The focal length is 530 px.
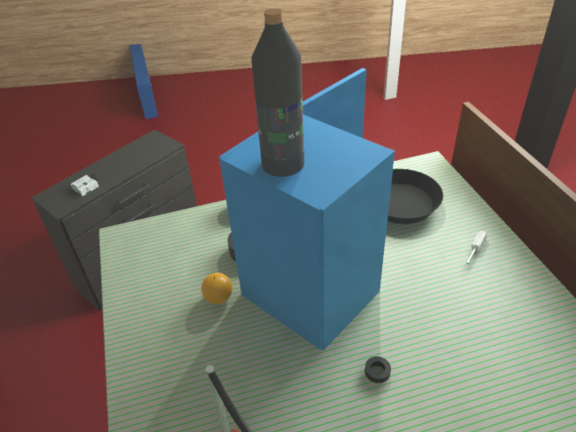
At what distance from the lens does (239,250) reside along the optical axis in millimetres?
1273

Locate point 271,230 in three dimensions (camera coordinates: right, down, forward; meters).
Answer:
(-0.035, 0.030, 1.120)

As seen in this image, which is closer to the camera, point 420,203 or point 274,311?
point 274,311

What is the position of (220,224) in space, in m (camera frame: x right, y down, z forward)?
(-0.208, 0.027, 1.616)

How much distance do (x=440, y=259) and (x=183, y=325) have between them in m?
0.717

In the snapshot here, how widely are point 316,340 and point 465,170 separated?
0.919 metres

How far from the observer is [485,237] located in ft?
4.918

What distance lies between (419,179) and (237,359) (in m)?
0.833

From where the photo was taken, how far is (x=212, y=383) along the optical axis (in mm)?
881

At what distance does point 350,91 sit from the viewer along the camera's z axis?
4.480 feet

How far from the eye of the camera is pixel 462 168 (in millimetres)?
1853

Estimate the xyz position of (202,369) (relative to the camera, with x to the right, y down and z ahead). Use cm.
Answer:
(-20.3, 36.2, 123.9)

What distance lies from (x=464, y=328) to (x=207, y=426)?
0.650 meters

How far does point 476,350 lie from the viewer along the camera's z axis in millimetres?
1248

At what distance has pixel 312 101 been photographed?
1271 millimetres

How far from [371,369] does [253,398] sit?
0.274 meters

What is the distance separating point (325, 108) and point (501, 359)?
0.724 metres

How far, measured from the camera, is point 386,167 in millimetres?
1098

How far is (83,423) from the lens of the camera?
2095 mm
